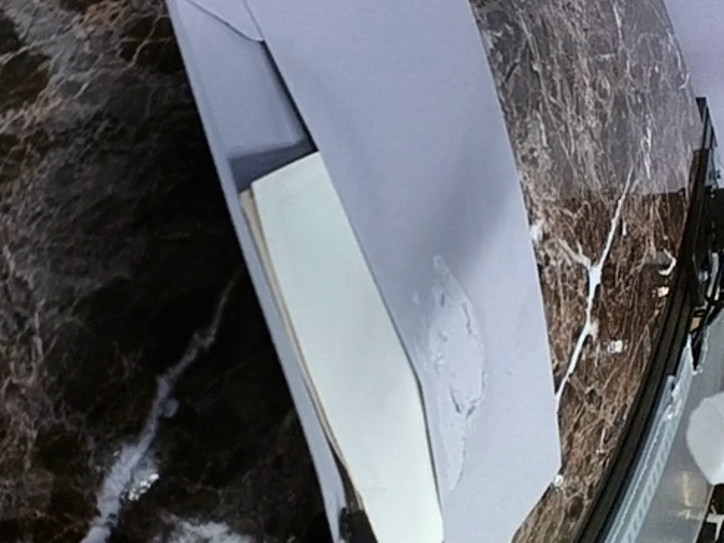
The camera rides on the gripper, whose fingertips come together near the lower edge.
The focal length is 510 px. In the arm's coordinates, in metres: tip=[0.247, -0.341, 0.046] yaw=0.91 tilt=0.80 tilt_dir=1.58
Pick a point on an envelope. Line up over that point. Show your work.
Envelope: pixel (362, 69)
Where the gripper would land: (261, 484)
Offset right in the image ~ 0.028 m
Offset up in the image ~ 0.108 m
Image right, in the arm's axes = (cos(yaw), sin(yaw)) = (cos(0.91), sin(0.91)) = (0.614, 0.790)
Image up, in the arm's axes = (-sin(yaw), cos(yaw)) = (-0.790, 0.614)
Move = offset right * image right + offset up * image up = 0.028 * (0.614, 0.790) + 0.108 * (-0.790, 0.614) = (-0.068, 0.088) m
New position = tip + move = (0.247, -0.341) + (-0.068, 0.088) = (0.179, -0.253) m
Distance to move = sqrt((-0.068)**2 + 0.088**2) = 0.111 m
Lined up to begin with (within 0.02 m)? 0.111 >= 0.02, so no
